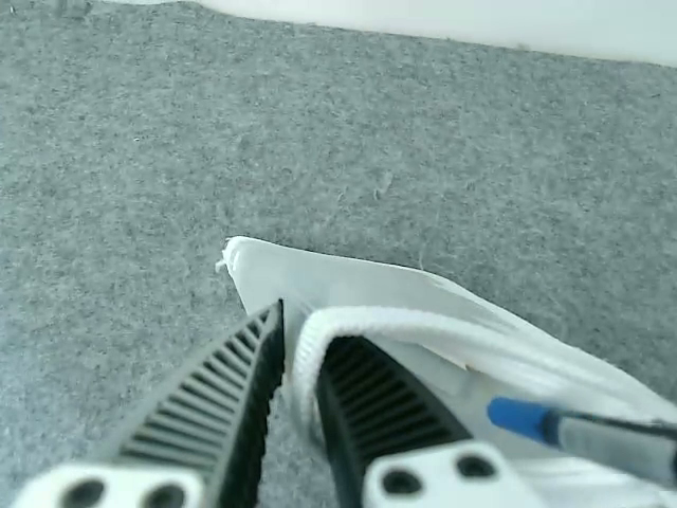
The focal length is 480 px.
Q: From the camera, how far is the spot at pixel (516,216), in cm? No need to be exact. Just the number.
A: 33
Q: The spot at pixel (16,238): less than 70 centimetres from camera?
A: Yep
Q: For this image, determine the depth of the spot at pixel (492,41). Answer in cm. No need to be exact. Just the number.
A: 38
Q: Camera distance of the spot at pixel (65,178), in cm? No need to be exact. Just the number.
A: 32
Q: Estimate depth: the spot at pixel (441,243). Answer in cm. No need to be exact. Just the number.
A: 32
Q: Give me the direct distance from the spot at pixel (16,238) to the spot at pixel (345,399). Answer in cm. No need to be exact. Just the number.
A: 29
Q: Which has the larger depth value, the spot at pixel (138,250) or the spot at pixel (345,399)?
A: spot at pixel (138,250)
